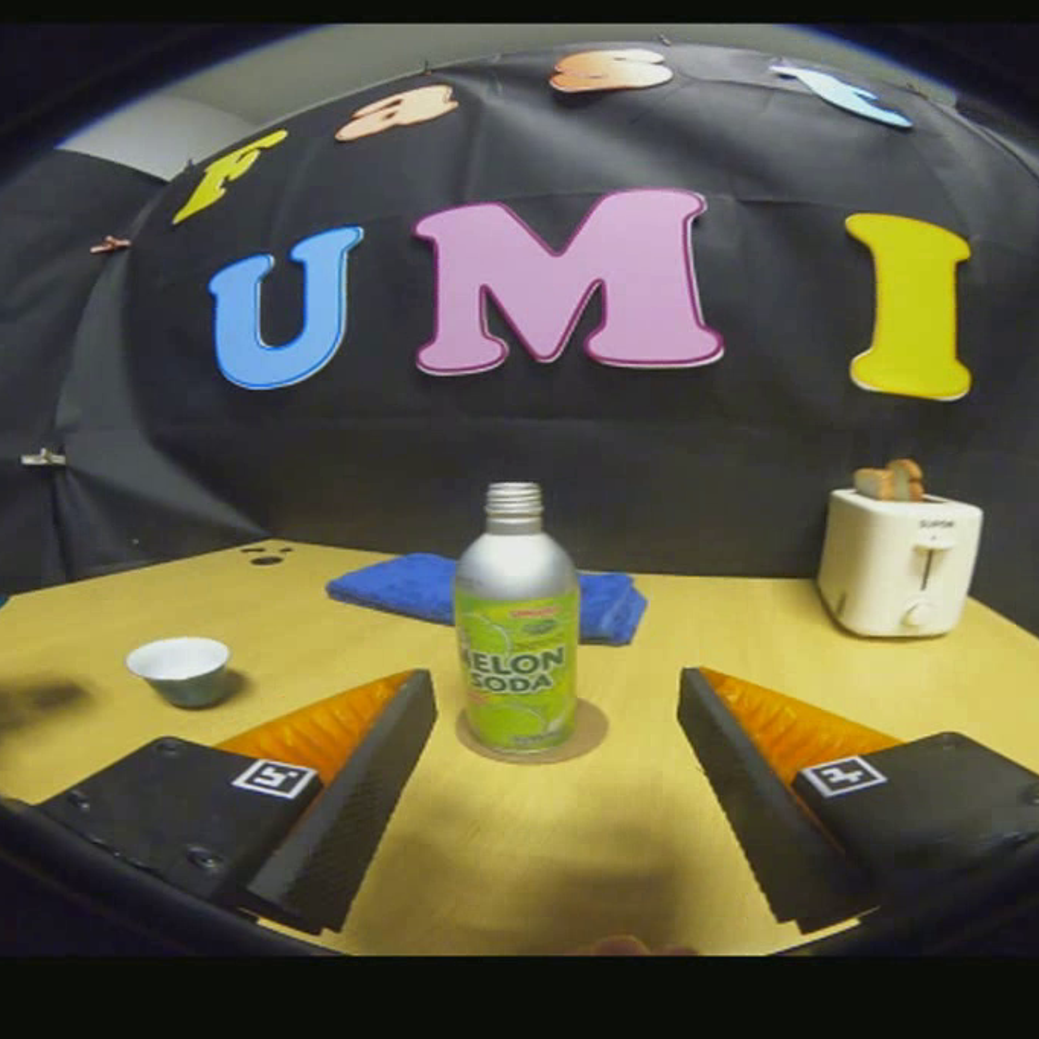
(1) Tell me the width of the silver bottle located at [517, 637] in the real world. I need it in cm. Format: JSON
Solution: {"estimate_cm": 7.3}
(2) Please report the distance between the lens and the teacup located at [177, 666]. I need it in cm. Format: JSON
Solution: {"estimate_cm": 29.4}
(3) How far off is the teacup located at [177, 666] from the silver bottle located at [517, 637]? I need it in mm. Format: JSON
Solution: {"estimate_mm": 320}
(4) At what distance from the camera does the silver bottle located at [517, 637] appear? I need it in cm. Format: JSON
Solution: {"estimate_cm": 25.5}
